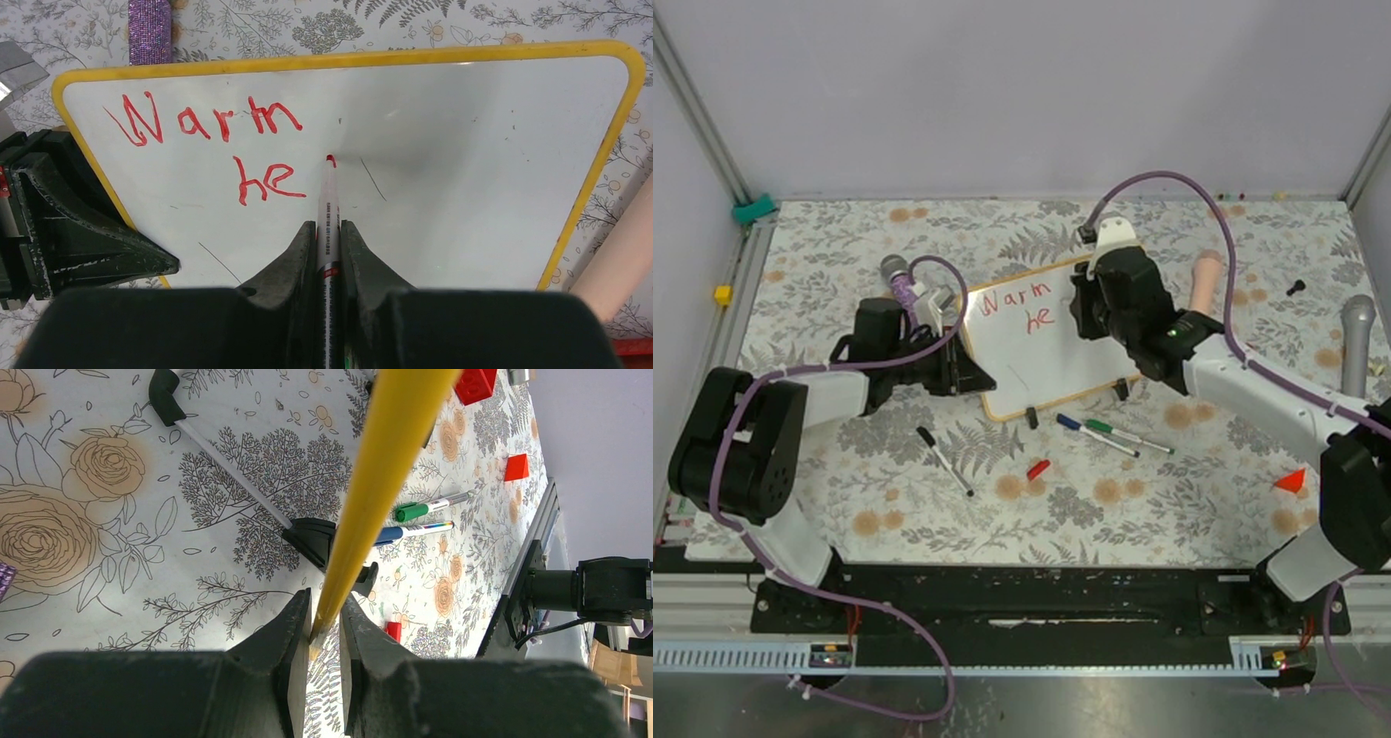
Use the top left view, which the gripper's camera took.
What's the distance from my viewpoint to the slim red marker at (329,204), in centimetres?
About 13.2 centimetres
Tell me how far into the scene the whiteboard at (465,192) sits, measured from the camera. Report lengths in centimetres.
About 19.1 centimetres
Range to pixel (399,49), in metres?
About 0.344 metres
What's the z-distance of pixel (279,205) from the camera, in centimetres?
About 21.7 centimetres
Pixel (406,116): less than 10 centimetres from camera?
No
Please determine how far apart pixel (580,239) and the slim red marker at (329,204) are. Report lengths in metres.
About 0.270 metres
